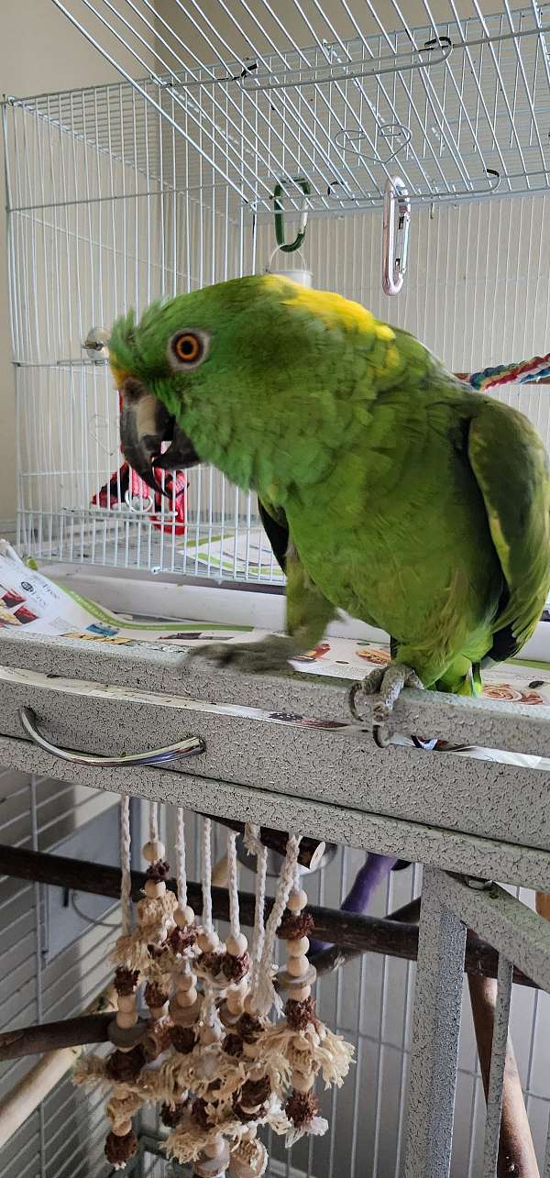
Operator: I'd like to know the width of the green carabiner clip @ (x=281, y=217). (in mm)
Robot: 24
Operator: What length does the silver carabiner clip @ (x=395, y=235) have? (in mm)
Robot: 72
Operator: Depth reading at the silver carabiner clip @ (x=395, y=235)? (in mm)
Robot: 559
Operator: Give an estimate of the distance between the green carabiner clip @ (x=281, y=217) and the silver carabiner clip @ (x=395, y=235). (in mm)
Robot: 150
